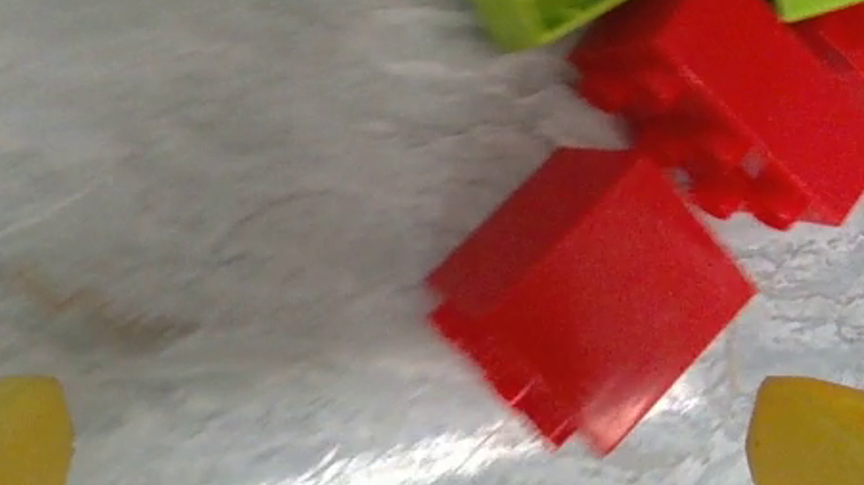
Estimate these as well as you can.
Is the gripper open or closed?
The gripper is open, with its two yellow fingertips well apart.

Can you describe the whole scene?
Red toy building blocks lie on a shiny, wrinkled grey surface, with bits of lime green plastic at the top edge. Two yellow gripper fingertips show at the lower left and lower right corners. The picture is a little blurry.

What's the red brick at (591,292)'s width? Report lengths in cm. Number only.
4

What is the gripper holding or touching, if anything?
The gripper doesn't appear to be holding or touching anything.

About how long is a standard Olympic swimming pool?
50 metres

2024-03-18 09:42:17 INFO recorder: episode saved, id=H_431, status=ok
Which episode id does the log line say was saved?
The log line says episode H_431 was saved.

